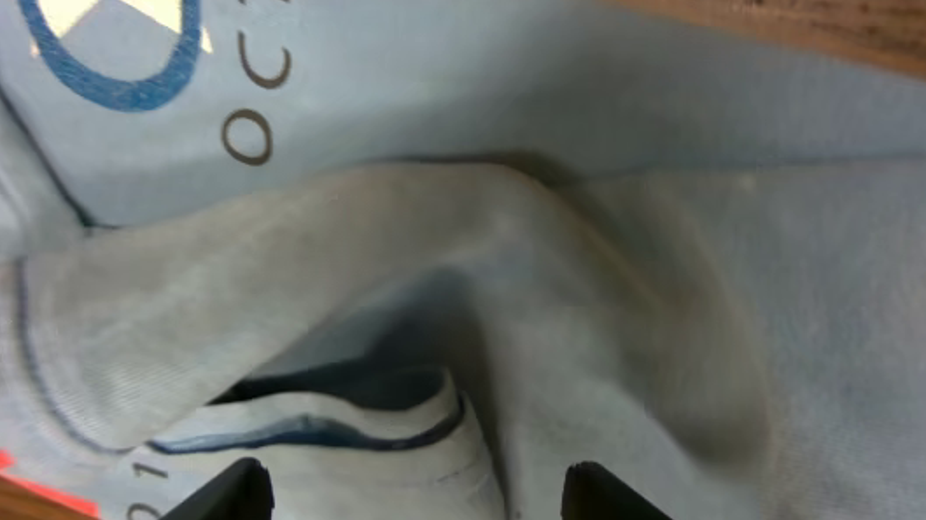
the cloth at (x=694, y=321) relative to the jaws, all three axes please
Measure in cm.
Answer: right: 6.4 cm / up: 0.9 cm / forward: 4.3 cm
